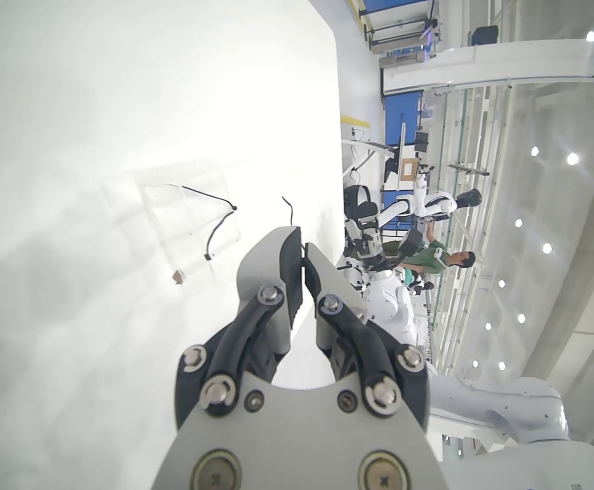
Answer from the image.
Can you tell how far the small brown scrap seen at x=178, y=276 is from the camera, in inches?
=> around 8 in
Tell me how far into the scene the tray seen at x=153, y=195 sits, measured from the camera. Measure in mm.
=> around 170 mm
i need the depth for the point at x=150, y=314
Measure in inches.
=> around 7 in
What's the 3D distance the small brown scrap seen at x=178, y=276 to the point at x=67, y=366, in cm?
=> around 9 cm
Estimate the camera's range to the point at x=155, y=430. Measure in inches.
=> around 7 in
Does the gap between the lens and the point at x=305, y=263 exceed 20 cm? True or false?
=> false
